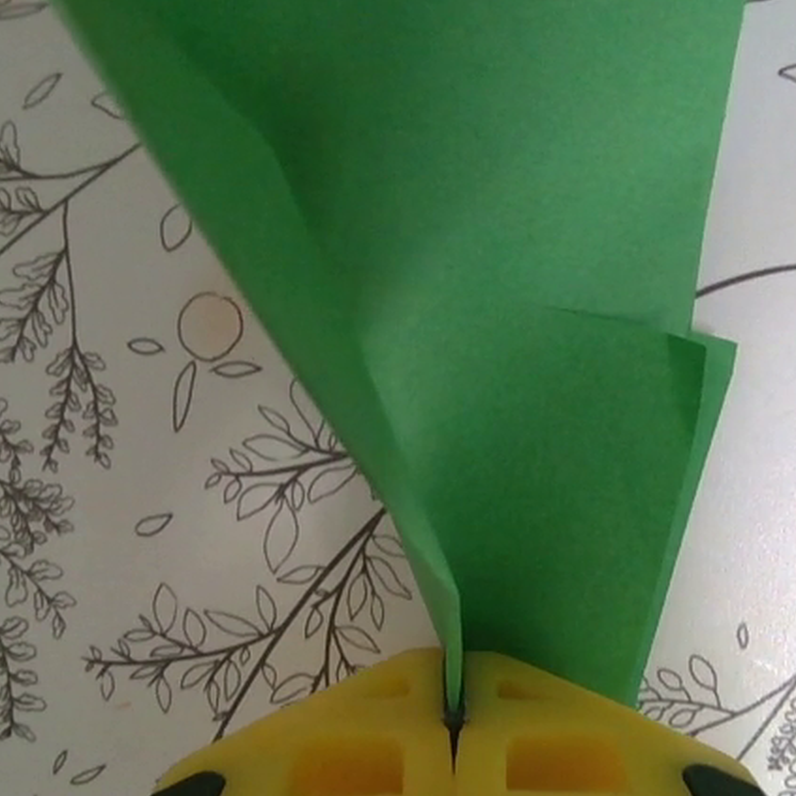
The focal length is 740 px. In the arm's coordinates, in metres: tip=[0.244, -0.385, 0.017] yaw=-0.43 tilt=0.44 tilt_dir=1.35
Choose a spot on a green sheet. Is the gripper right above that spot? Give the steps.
Green sheet: pixel (443, 170)
Spot straight below the gripper: (454, 683)
Gap right in the picture ~ 0.000 m
Gap up in the picture ~ 0.065 m
Picture right, in the arm's axes = (cos(yaw), sin(yaw)) = (cos(-0.43), sin(-0.43)) = (0.909, -0.417)
Picture up, in the arm's axes = (-sin(yaw), cos(yaw)) = (0.417, 0.909)
Move = gap right * picture right + gap up * picture up = 0.000 * (0.909, -0.417) + 0.065 * (0.417, 0.909) = (0.027, 0.059) m
Goal = tip + move = (0.244, -0.385) + (0.027, 0.059) = (0.271, -0.326) m
Distance to move = sqrt(0.027**2 + 0.059**2) = 0.065 m
Lined up (within 0.02 m)? 0.065 >= 0.02, so no
